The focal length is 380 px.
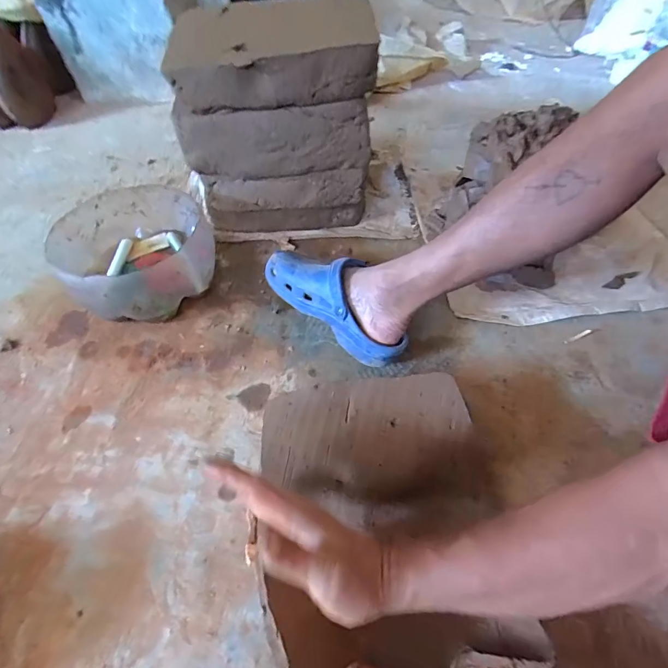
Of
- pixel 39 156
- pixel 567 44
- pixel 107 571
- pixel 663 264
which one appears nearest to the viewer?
pixel 107 571

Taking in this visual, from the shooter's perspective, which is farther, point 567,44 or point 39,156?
point 567,44

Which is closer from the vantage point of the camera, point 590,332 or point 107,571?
point 107,571

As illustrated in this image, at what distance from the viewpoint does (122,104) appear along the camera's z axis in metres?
1.152

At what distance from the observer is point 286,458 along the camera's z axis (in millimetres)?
426

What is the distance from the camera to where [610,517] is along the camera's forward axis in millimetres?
265

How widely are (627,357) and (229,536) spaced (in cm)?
60.1

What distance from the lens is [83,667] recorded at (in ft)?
1.204

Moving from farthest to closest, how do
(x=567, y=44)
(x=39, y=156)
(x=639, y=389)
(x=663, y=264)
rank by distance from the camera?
(x=567, y=44) → (x=39, y=156) → (x=663, y=264) → (x=639, y=389)

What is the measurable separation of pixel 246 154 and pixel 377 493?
0.530 m

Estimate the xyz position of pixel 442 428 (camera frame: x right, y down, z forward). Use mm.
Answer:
(129, 112, 447)

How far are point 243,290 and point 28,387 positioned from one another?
1.142 feet

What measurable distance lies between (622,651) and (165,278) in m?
0.694

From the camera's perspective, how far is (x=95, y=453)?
1.630 ft

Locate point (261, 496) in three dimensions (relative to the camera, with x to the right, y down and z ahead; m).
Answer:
(-0.055, 0.125, 0.287)

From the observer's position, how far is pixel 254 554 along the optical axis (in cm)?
38.5

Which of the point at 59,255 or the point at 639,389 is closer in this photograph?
the point at 639,389

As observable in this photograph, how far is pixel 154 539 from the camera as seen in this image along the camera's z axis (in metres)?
0.434

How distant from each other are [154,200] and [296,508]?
0.625m

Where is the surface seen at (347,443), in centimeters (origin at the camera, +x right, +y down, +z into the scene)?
(1.6, 12.8, 43.7)

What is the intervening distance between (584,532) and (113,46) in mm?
1483

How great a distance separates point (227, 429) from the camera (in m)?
0.515

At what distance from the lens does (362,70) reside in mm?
519
